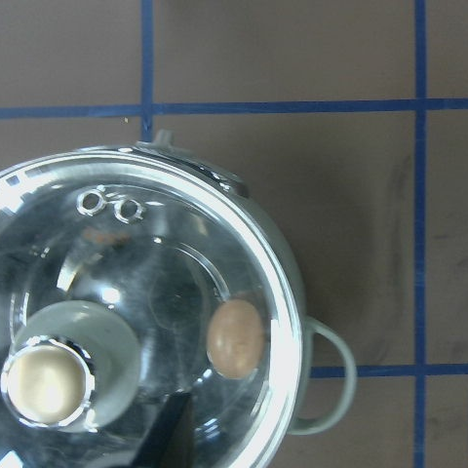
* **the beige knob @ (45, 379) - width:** 1.6 inches
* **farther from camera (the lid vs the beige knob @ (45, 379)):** the lid
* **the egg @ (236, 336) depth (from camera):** 11.3 inches
